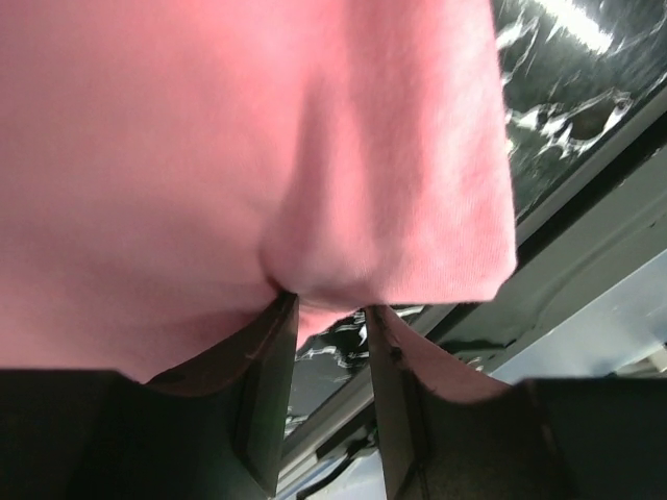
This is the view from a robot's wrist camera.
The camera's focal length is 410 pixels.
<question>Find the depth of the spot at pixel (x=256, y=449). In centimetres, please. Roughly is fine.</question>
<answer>About 9 cm</answer>
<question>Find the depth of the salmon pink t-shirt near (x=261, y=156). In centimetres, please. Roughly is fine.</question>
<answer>About 11 cm</answer>
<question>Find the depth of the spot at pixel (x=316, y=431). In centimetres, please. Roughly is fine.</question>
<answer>About 34 cm</answer>
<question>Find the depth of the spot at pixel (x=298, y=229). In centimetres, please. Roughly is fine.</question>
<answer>About 12 cm</answer>
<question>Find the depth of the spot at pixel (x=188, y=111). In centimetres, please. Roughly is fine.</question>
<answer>About 9 cm</answer>
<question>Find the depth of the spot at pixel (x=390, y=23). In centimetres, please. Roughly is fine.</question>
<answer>About 9 cm</answer>
